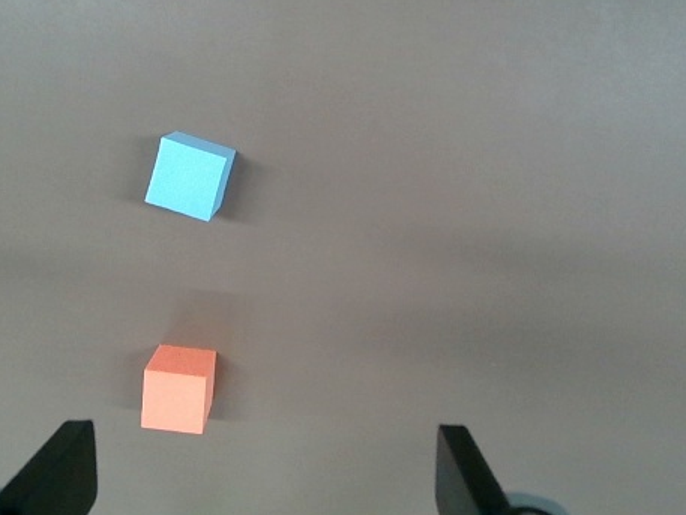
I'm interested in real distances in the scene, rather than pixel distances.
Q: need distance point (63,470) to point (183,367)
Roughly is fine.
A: I'd say 0.46m.
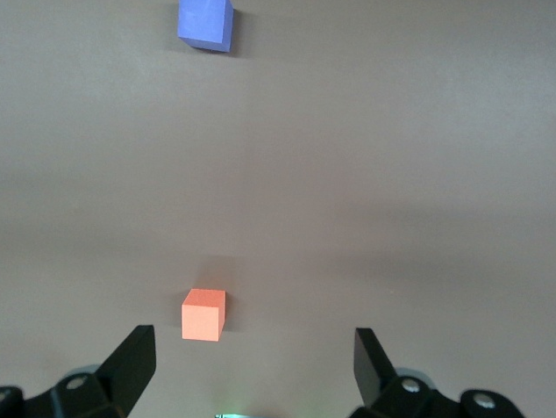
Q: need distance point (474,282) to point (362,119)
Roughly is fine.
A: I'd say 0.35m.
